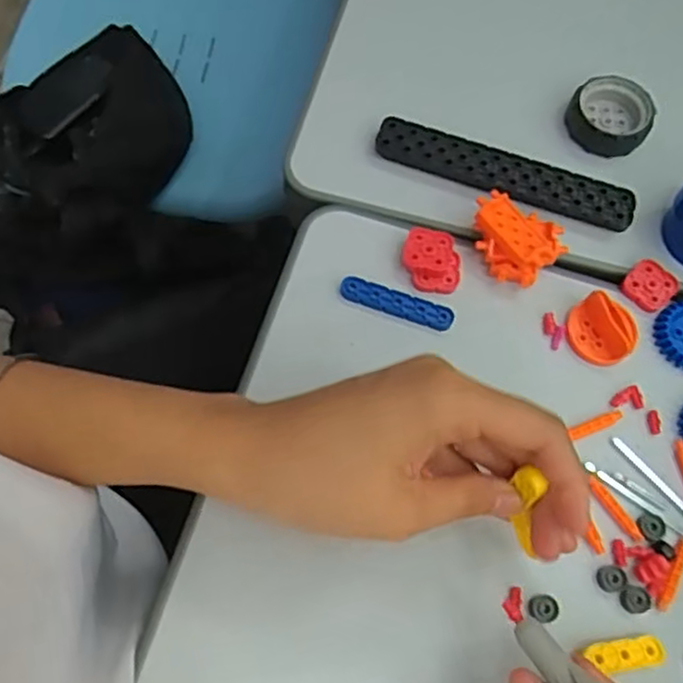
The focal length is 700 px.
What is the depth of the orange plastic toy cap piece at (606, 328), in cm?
37.2
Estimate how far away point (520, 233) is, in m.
0.370
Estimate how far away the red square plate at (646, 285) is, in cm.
38.6
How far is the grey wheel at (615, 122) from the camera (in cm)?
42.4
